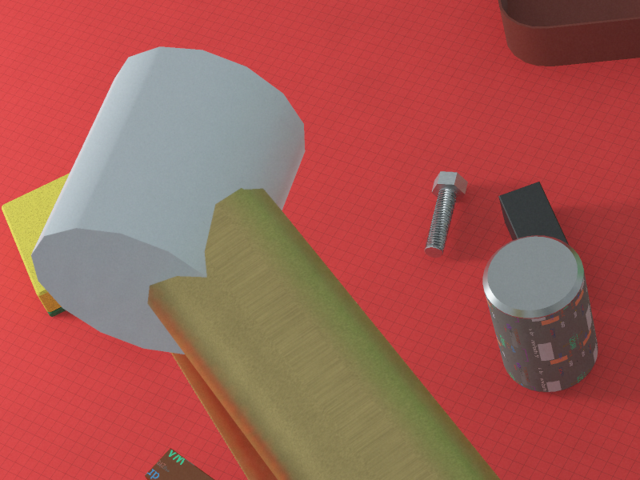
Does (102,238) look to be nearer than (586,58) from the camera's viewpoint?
Yes

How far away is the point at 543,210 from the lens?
144.4 centimetres

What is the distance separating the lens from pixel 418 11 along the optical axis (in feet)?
5.440

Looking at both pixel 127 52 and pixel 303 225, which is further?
pixel 127 52

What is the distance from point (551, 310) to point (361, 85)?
0.393m

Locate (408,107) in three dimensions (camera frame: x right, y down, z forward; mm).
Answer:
(78, -116, 1591)

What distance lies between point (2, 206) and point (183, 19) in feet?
0.889

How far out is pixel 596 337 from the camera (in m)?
1.389

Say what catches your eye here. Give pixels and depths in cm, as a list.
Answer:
- can [541, 313]: 130.1 cm

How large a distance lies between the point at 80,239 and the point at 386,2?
2.746ft

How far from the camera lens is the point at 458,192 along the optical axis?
1.503 metres

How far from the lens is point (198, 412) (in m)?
1.448

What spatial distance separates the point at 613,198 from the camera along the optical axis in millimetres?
1482

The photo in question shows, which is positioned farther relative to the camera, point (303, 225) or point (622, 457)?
point (303, 225)

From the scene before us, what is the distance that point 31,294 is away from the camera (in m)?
1.560

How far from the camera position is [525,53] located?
1.582m

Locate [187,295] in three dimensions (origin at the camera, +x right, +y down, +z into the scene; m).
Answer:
(-0.065, 0.027, 0.883)

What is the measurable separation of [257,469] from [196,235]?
248mm
